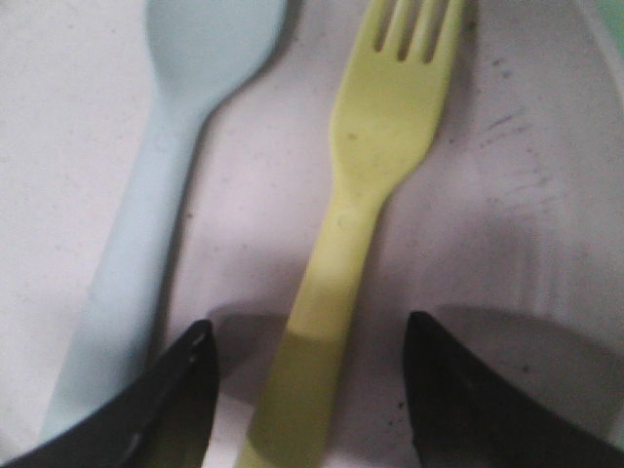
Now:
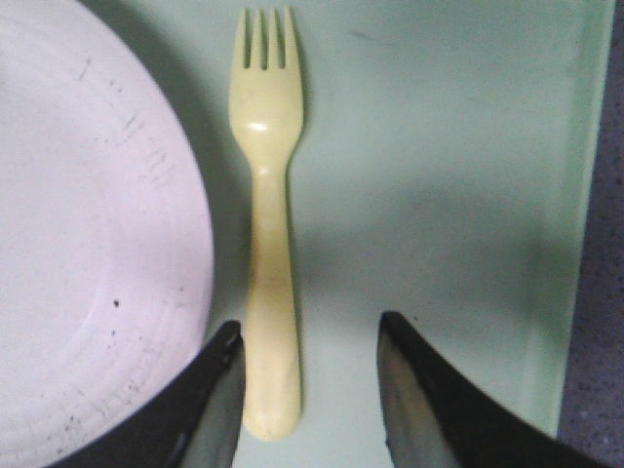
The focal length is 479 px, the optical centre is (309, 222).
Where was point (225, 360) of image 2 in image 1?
on the gripper
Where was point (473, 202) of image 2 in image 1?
out of view
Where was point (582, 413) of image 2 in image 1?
out of view
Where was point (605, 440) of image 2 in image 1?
out of view
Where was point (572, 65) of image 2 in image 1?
out of view
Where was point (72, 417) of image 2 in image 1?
out of view
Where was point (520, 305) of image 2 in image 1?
out of view
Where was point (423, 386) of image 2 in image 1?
on the gripper
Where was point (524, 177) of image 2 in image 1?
out of view
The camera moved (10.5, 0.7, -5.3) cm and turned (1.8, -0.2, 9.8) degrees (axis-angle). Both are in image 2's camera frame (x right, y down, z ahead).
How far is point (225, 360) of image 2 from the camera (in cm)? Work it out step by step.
In image 1: it moves with the camera, so can't triangulate
Depth: about 9.2 cm
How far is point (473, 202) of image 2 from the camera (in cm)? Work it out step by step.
In image 1: out of view, so can't triangulate
Depth: about 17.9 cm
